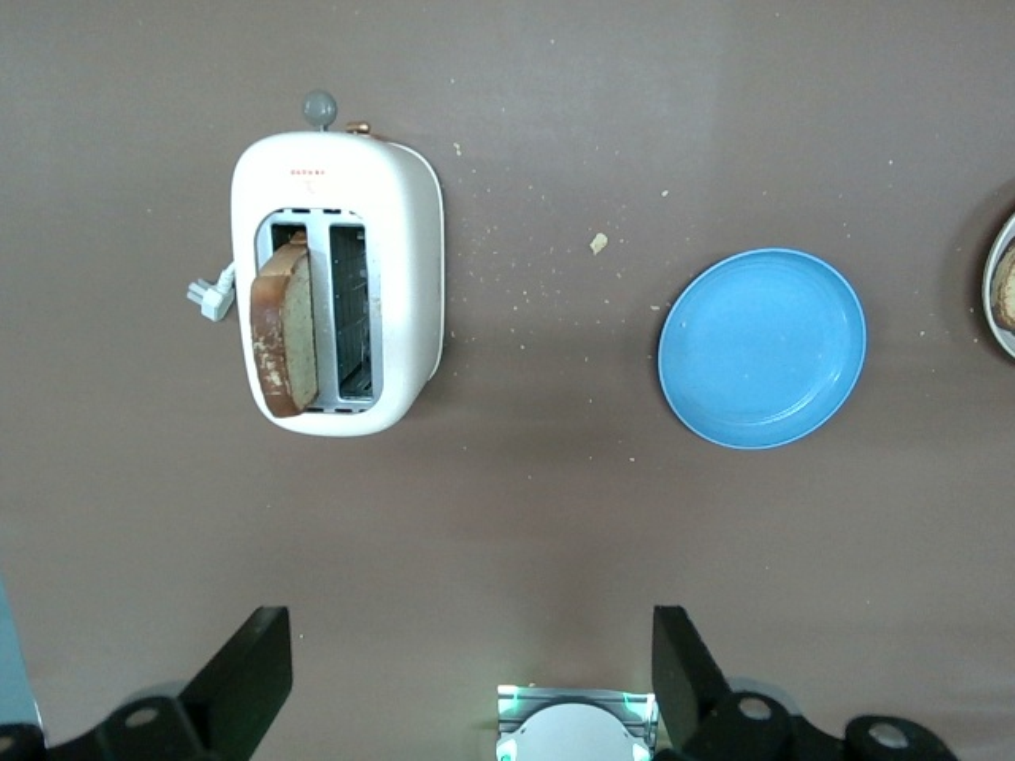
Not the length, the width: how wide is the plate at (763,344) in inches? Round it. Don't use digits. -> Eight inches
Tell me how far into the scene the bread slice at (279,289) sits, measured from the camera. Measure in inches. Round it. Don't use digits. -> Fifteen inches
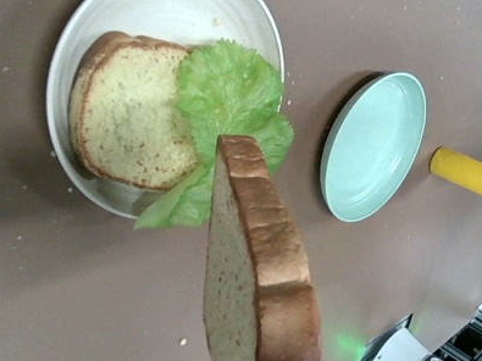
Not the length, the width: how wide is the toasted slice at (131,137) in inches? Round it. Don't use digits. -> Three inches
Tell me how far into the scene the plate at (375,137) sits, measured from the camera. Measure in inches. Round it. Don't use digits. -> Twenty-five inches
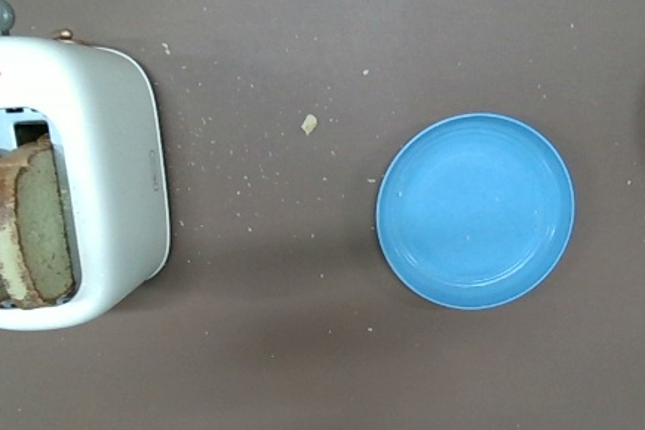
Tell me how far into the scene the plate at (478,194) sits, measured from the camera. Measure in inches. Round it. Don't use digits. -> Twenty-three inches
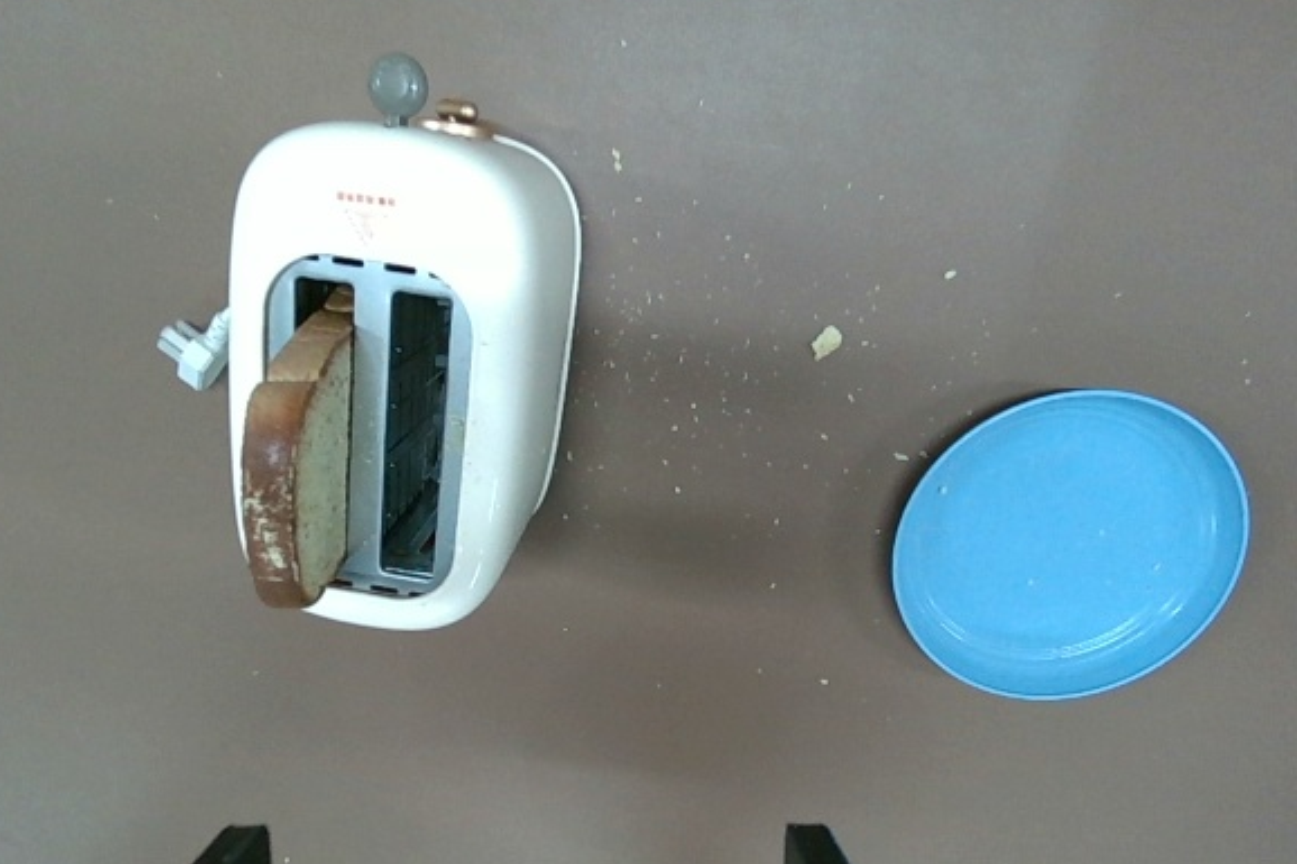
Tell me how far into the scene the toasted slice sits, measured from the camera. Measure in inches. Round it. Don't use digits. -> Twelve inches
